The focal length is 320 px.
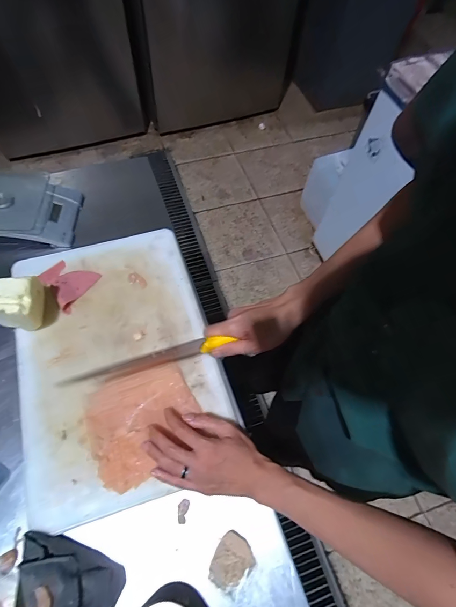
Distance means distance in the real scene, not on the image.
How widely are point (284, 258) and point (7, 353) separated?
1410 millimetres

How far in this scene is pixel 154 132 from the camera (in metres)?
2.12

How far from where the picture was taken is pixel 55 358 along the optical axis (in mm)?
490

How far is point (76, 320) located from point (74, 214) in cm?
24.0

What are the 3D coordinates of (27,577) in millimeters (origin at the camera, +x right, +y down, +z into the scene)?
(-236, 323, 356)

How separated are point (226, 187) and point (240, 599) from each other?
1907mm

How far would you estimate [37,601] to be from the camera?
1.126ft

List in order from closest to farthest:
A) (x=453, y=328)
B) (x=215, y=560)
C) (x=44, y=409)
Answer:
(x=453, y=328) → (x=215, y=560) → (x=44, y=409)

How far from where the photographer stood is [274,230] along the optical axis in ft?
5.93

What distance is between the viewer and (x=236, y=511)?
1.423 feet

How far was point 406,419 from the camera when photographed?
27.1 centimetres

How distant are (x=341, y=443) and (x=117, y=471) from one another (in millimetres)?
298

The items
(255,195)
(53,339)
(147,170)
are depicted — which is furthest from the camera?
(255,195)

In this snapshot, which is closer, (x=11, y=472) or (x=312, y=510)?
(x=312, y=510)

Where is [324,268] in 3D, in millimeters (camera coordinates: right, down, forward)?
(127, -47, 442)

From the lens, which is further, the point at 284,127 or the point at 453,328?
the point at 284,127

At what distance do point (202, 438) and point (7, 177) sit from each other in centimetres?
60.7

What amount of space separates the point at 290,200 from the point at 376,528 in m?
1.79

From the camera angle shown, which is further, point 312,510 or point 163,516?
point 163,516

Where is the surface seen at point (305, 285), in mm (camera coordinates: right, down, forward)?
(103, -24, 447)

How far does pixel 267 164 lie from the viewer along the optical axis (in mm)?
2084

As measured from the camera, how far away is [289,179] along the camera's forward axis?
6.553 ft

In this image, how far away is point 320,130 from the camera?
2.26m
